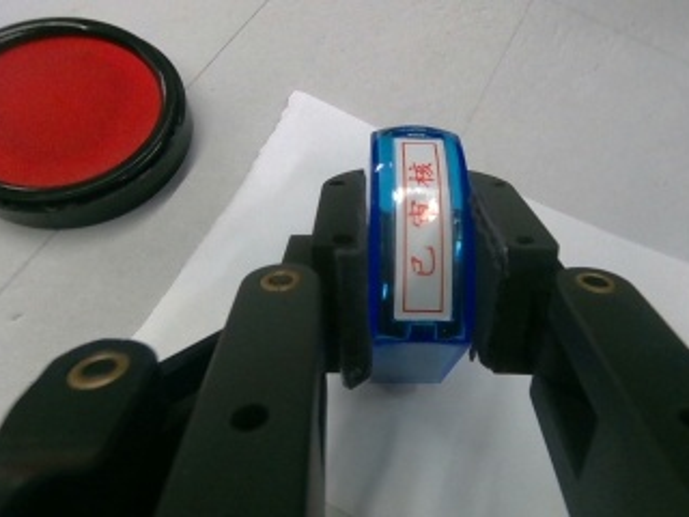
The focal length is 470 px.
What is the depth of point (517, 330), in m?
0.085
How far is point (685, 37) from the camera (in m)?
0.203
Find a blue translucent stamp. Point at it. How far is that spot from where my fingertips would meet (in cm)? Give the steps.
Where the fingertips would meet: at (401, 238), depth ≈ 10.8 cm
Blue translucent stamp: at (420, 220), depth ≈ 8.5 cm
Ahead = object depth - fingertip depth = 8.5 - 10.8 = -2.3 cm
Right of the fingertips ≈ 0.2 cm
Down from the fingertips ≈ -0.2 cm
Distance = √(ahead² + right² + down²) = √((-2.3)² + 0.2² + (-0.2)²) = 2.3 cm
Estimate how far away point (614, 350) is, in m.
0.063
